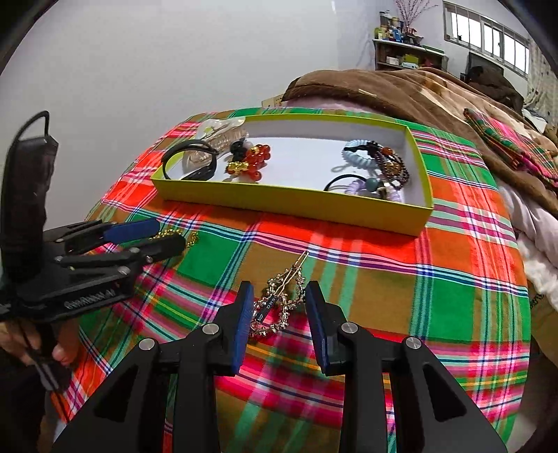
Identify whichever of the gold jewelled hair clip at (283,296) and the point at (240,357) lies farther from the camera.
=> Ranking the gold jewelled hair clip at (283,296) and the point at (240,357) by depth, the farther comes out as the gold jewelled hair clip at (283,296).
Camera-to-yellow-green tray at (289,202) range in mm?
=> The camera is separated from the yellow-green tray at (289,202) by 166mm.
Of the point at (325,330) and the point at (186,331), is the latter farther from the camera?
=> yes
How far is the point at (263,336) from me, looking through this camera in mm?
=> The distance from the camera to the point at (263,336) comes out to 124mm.
Which is at a greater distance from the camera, the point at (308,147) or the point at (373,182)?
=> Comparing the point at (373,182) and the point at (308,147), the more distant object is the point at (308,147).
Let me know the depth of the point at (249,340). (Unit: mm)
=> In this image, the depth of the point at (249,340) is roughly 124mm.
Judging from the image, how far is the yellow-green tray at (289,202) from the gold jewelled hair clip at (283,296) in mm?
=> The direct distance between the yellow-green tray at (289,202) and the gold jewelled hair clip at (283,296) works out to 73mm.
How far apart are the point at (263,336) and the point at (373,182) in real space, point to point in mm?
=> The point at (263,336) and the point at (373,182) sit about 152mm from each other.
